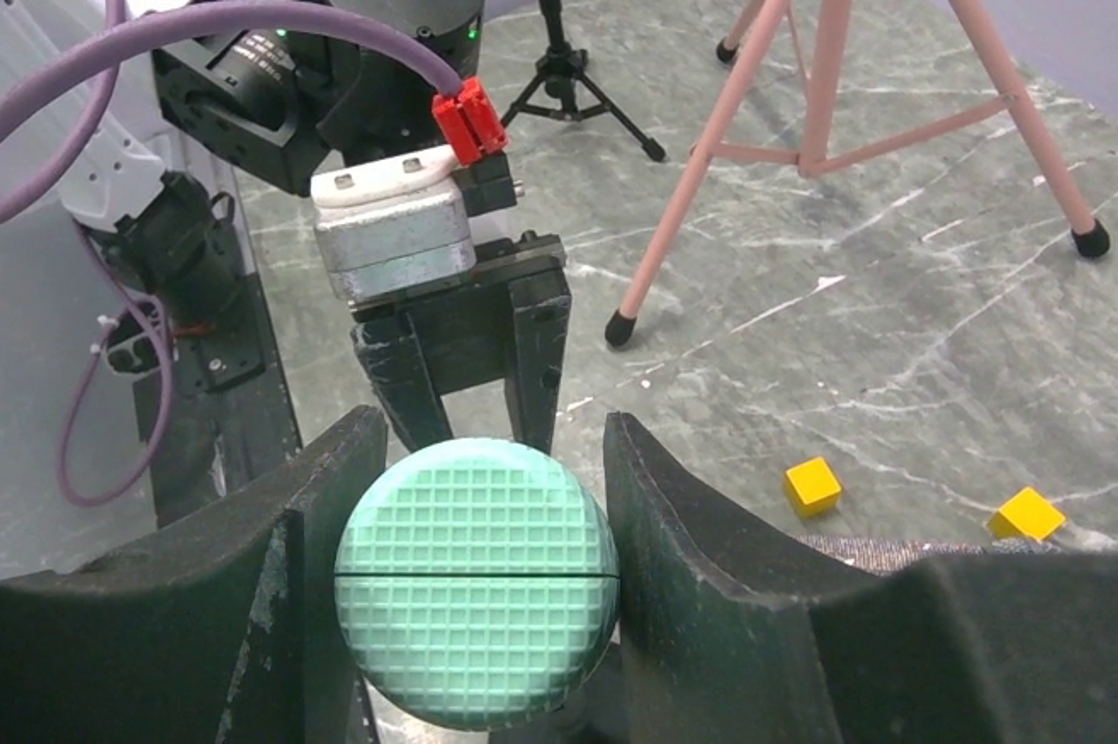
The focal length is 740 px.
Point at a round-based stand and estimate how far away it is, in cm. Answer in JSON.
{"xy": [478, 581], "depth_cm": 10.0}
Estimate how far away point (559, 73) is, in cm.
65.6
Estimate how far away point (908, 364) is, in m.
0.513
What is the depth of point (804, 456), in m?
0.490
